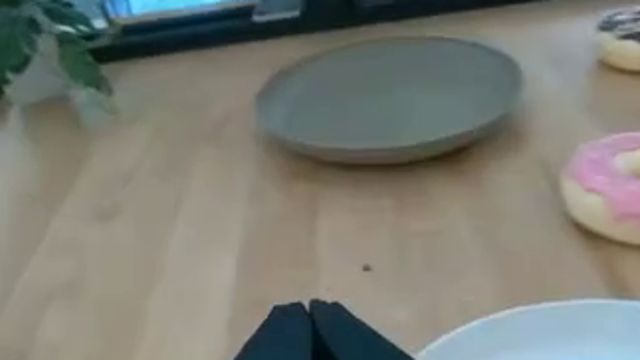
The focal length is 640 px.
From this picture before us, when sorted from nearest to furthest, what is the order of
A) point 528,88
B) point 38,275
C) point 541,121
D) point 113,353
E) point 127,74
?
point 113,353
point 38,275
point 541,121
point 528,88
point 127,74

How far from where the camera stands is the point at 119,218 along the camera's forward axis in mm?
426

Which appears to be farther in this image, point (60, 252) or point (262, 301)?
point (60, 252)

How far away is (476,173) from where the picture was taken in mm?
418

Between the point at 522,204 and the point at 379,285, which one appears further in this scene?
the point at 522,204

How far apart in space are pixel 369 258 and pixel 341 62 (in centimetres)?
25.0

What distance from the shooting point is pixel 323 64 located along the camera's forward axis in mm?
560

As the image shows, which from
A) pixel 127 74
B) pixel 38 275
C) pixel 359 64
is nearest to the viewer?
pixel 38 275

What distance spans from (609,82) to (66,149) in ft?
1.415

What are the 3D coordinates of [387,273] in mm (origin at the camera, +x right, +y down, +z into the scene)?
(35, 50, 347)

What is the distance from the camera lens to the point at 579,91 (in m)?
0.493

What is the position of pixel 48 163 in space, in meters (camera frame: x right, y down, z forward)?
(-0.228, -0.014, 0.516)

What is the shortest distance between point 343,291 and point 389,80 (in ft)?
0.814

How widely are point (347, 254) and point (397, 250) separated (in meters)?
0.027

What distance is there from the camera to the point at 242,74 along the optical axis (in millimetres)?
616

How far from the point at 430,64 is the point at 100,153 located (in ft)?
0.927

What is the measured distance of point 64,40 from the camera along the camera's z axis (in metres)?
0.590

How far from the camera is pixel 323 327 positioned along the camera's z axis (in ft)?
0.305

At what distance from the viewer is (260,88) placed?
581mm

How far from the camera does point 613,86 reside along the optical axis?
49.2cm

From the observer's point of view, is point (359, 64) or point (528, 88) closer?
point (528, 88)

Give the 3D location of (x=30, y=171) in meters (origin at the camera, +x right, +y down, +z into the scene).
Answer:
(-0.240, -0.008, 0.507)

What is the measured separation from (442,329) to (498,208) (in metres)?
0.103
